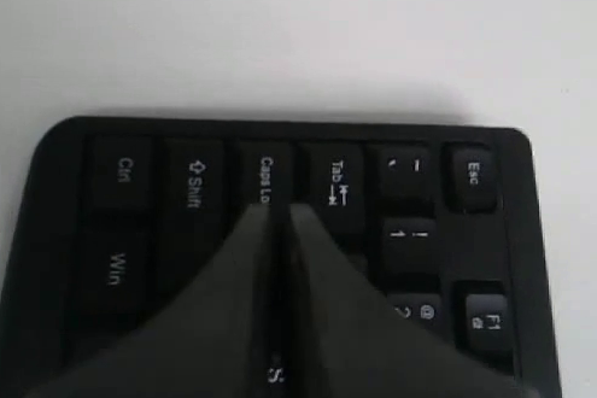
Camera view: the keyboard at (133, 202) left or right of the gripper? left
